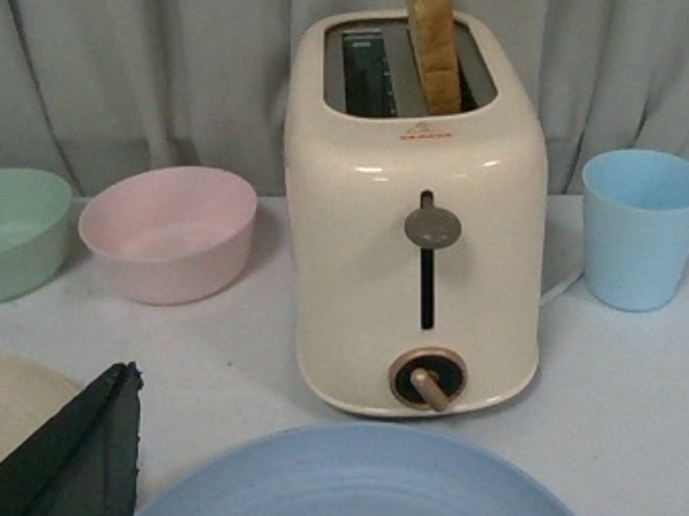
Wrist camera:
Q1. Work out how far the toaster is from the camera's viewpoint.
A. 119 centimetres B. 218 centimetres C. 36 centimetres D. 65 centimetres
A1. C

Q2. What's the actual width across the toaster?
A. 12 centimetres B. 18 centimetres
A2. A

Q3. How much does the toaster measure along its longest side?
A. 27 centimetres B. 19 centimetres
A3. B

